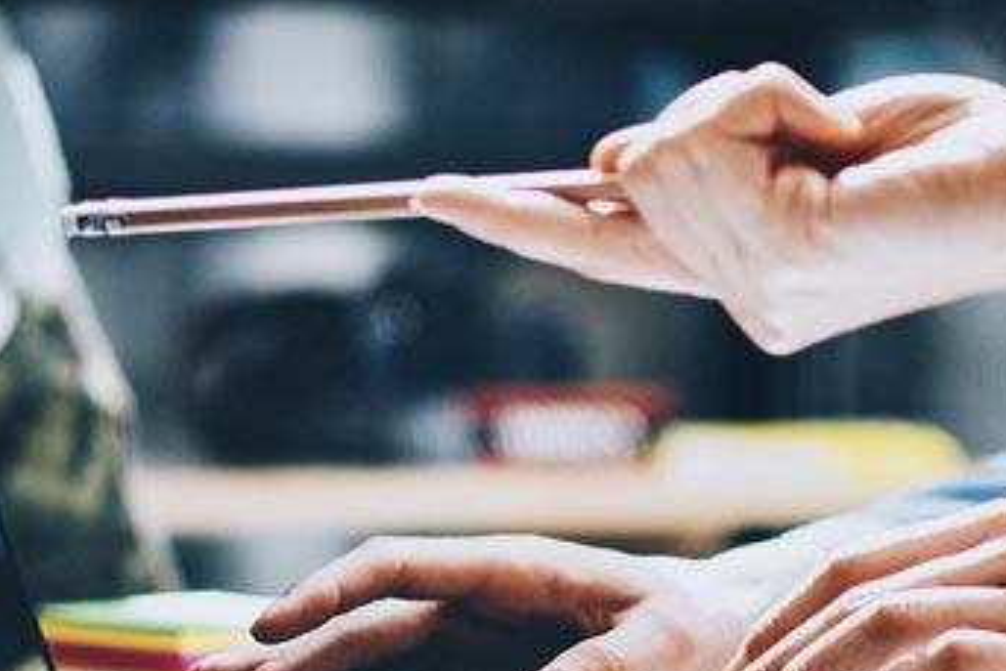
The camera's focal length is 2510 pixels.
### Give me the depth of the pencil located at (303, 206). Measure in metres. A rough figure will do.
Looking through the camera, the pencil located at (303, 206) is about 0.67 m away.

